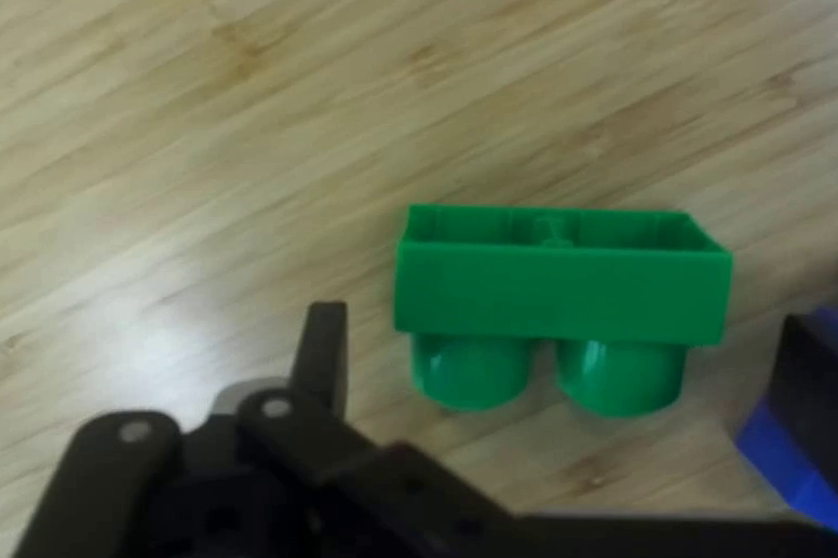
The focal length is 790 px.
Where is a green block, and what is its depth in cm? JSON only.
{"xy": [604, 281], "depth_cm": 13.9}
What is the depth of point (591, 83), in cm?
16.9
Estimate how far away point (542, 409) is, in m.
0.183
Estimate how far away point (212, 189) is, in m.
0.177
